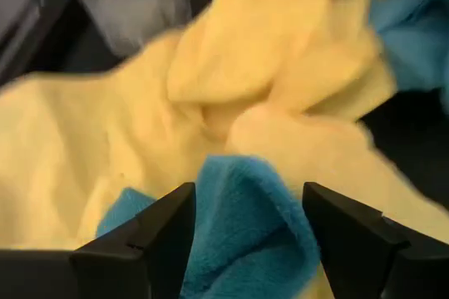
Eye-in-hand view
Alignment to the cloth at <431, 30>, two components please: lateral and vertical.
Answer:
right: 14 cm, up: 7 cm
How far past the fingertips, in the pointing direction, is the yellow towel at <255, 83>?
Answer:
approx. 7 cm
As the gripper's camera sees it, which way, up or down, to aim at the yellow towel at <255, 83>?
Answer:
up
